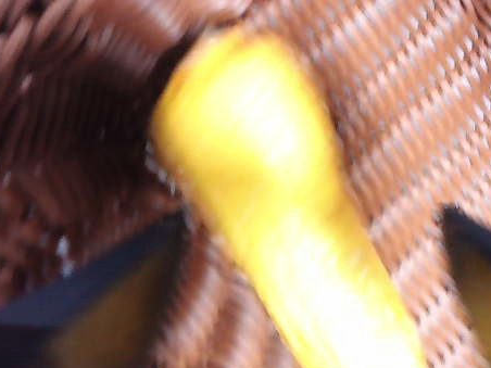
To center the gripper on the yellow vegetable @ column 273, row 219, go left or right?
left
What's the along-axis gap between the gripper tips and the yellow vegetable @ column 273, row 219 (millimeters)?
67 millimetres
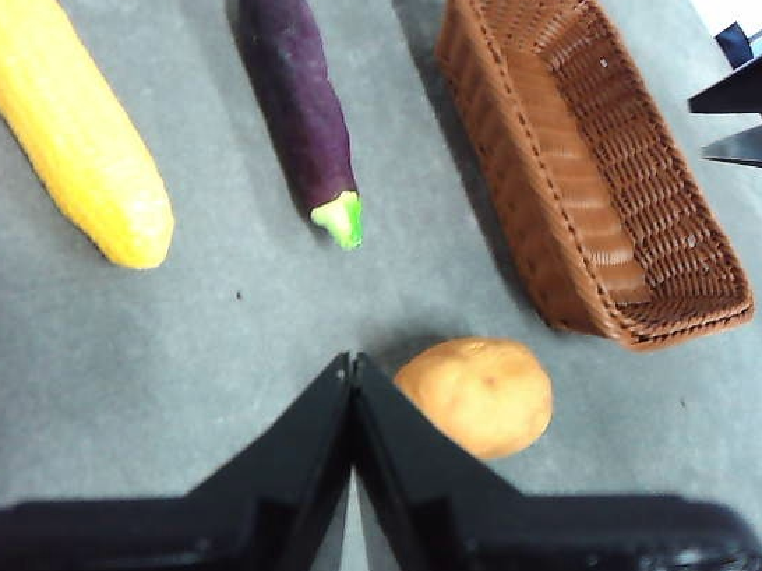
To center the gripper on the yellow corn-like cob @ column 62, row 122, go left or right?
left
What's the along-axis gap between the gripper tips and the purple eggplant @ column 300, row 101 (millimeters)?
220 millimetres
